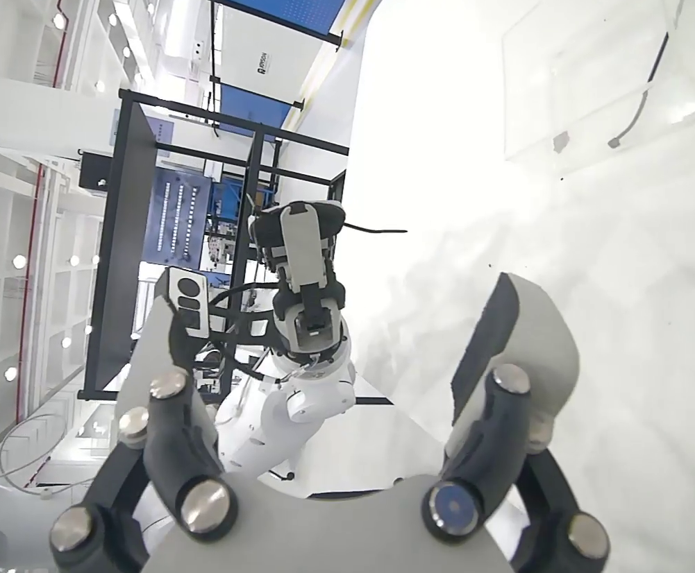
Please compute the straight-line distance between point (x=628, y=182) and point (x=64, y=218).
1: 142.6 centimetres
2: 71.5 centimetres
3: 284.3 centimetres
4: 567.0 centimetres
4
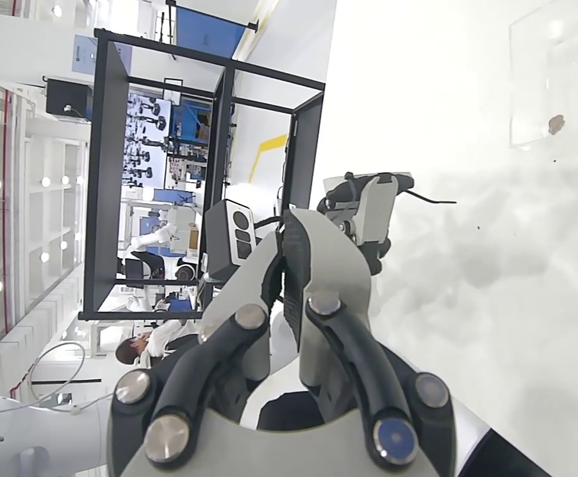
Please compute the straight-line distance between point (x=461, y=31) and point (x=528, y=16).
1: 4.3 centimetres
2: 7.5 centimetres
2
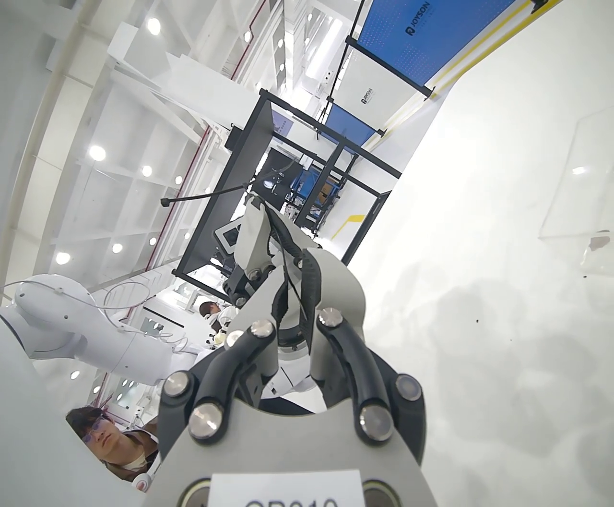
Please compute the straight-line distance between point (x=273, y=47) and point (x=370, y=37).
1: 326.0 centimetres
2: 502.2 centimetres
1
